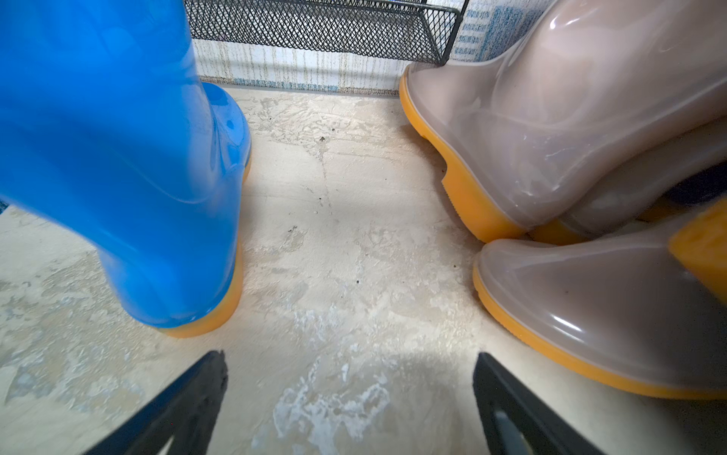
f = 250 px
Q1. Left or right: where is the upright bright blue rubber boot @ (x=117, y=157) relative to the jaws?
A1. left

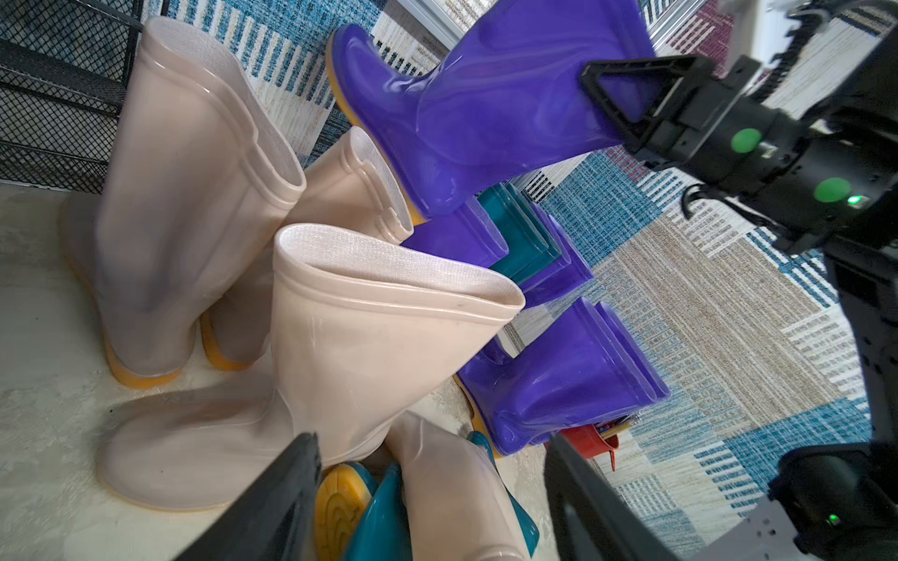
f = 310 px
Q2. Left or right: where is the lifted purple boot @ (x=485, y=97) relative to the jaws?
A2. right

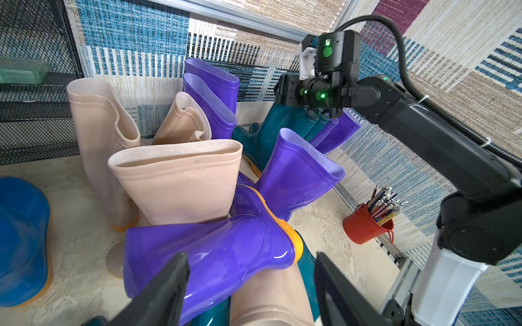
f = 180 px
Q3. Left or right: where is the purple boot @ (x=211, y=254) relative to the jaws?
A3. left

